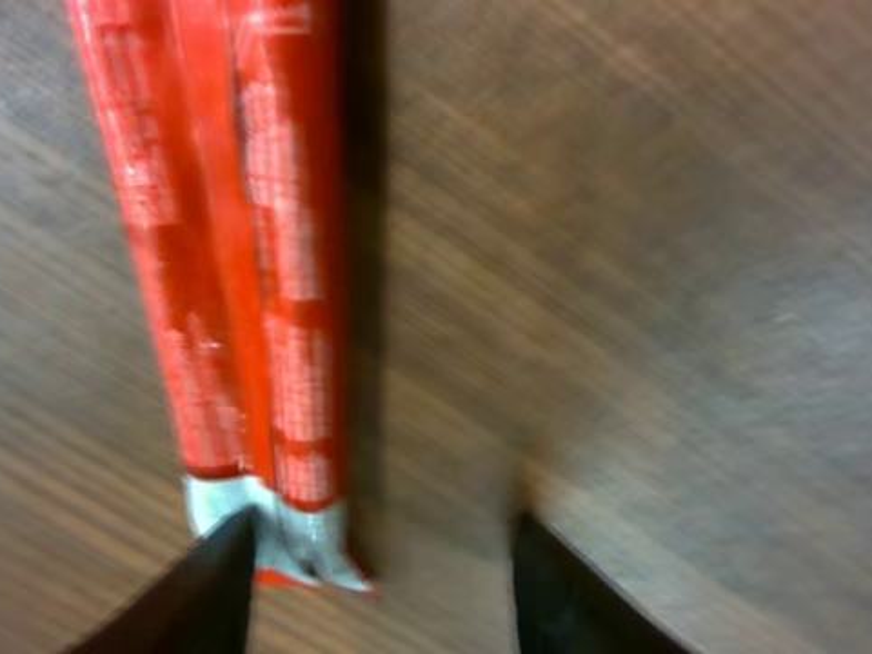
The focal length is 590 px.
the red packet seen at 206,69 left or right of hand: left
